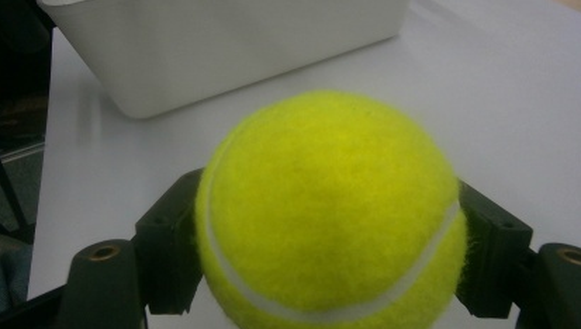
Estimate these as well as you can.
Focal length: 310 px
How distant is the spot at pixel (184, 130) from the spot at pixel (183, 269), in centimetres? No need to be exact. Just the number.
18

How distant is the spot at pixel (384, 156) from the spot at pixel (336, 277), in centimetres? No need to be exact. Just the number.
3

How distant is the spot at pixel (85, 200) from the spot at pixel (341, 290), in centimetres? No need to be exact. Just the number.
20

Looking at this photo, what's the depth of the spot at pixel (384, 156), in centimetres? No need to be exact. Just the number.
7

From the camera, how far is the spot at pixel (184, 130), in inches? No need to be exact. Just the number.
9

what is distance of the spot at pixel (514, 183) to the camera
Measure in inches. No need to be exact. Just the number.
8

